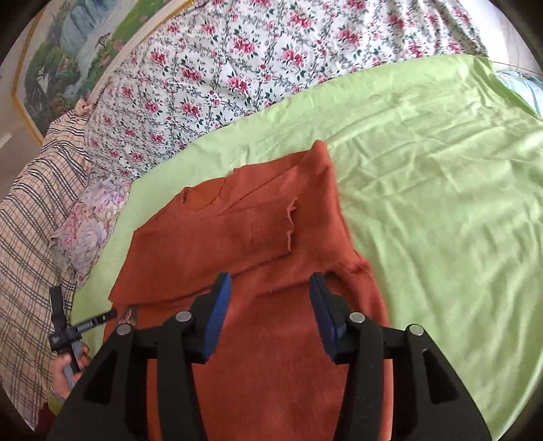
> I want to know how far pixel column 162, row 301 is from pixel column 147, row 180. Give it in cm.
50.7cm
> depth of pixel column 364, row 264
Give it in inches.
6.2in
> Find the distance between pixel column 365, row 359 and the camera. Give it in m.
0.054m
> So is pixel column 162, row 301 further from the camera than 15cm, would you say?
Yes
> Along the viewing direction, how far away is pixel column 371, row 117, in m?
0.284m
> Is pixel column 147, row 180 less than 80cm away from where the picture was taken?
Yes
